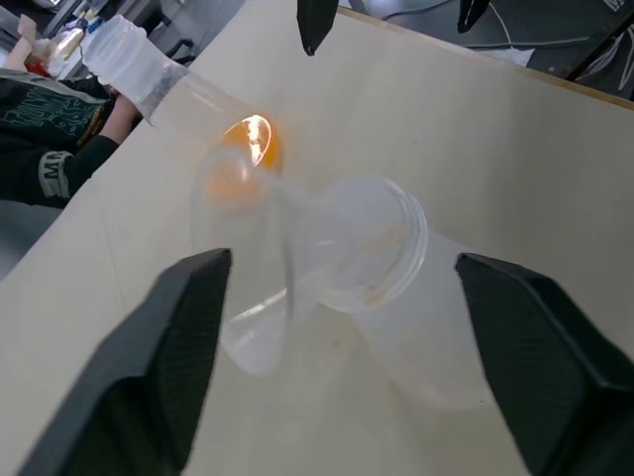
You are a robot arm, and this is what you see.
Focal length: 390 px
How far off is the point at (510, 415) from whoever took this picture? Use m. 0.077 m
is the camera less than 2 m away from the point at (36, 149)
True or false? true
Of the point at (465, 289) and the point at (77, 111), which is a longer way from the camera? the point at (77, 111)
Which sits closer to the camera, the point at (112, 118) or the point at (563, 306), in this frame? the point at (563, 306)
